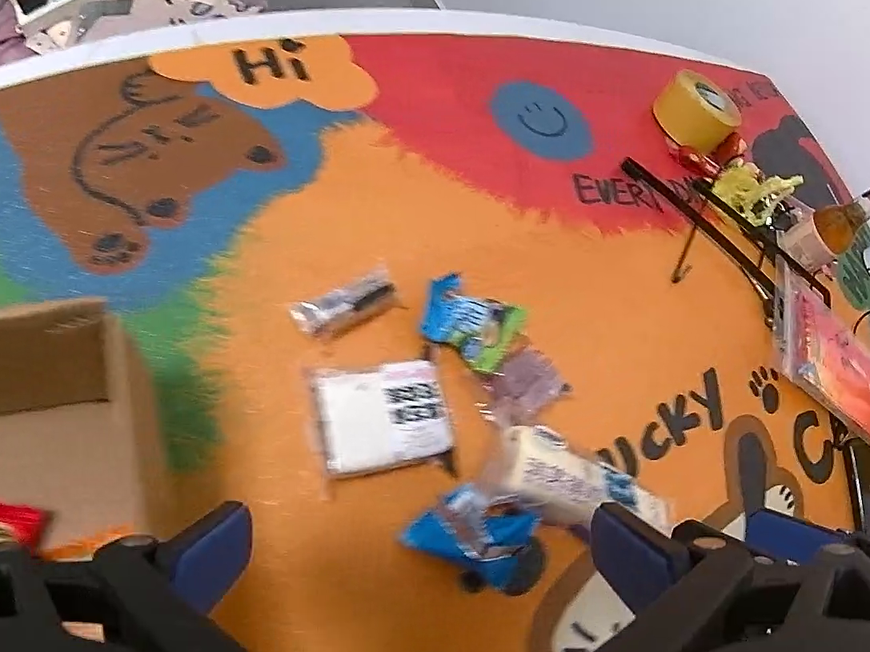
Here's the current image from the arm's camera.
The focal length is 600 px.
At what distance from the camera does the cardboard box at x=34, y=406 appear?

9.8 in

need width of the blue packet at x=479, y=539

1.5 in

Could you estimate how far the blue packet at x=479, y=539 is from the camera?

11.3 in

